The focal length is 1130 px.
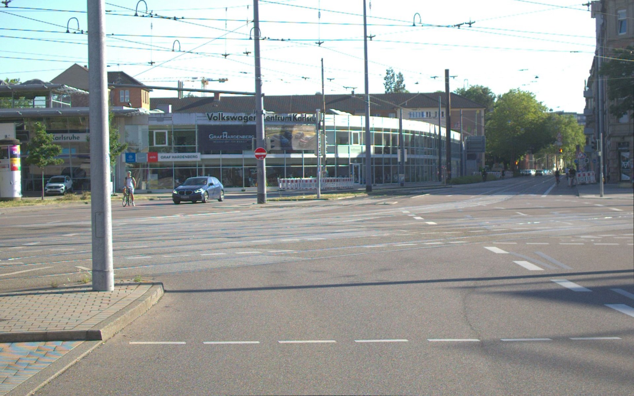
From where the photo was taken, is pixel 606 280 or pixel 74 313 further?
pixel 606 280

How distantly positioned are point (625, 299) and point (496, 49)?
28219mm

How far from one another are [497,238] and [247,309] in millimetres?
12802

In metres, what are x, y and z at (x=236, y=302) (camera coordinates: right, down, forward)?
(-0.97, 1.33, 13.91)

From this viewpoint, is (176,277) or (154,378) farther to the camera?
(176,277)

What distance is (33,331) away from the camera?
10.3 meters

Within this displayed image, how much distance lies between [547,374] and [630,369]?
0.78 metres

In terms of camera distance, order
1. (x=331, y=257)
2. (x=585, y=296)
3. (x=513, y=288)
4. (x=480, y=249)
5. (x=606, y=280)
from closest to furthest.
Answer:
1. (x=585, y=296)
2. (x=513, y=288)
3. (x=606, y=280)
4. (x=331, y=257)
5. (x=480, y=249)

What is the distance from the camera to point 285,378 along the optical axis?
8685mm

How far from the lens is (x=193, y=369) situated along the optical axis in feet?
29.6

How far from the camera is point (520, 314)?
12964mm

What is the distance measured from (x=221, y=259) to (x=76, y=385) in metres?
11.9

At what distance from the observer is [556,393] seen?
26.8ft

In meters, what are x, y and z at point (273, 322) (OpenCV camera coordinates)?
(-0.44, 1.36, 11.99)

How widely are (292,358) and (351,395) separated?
1.79m

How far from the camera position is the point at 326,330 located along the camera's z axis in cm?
1147

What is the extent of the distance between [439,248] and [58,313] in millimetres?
11665

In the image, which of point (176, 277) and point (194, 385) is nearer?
point (194, 385)

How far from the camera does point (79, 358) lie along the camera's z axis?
367 inches

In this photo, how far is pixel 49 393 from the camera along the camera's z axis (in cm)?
791

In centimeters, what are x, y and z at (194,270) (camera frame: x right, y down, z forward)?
(-191, 121, 1801)

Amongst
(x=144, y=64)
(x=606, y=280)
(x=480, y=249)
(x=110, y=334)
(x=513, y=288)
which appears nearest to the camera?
(x=110, y=334)

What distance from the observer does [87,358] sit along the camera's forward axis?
9265 mm
